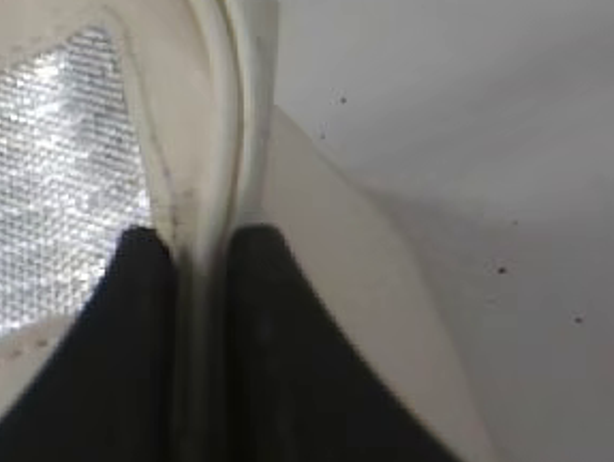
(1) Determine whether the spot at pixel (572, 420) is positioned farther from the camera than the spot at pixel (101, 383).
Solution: yes
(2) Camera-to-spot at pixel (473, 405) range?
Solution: 225 millimeters from the camera.
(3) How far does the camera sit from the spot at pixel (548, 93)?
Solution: I'd estimate 239 millimeters.
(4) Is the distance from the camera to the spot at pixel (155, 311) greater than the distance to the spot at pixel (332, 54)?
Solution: no
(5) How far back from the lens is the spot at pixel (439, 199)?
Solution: About 240 millimeters.
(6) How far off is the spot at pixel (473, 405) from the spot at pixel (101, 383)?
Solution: Estimated: 149 millimeters.
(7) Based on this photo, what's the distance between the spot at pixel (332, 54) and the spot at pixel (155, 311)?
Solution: approx 169 millimeters
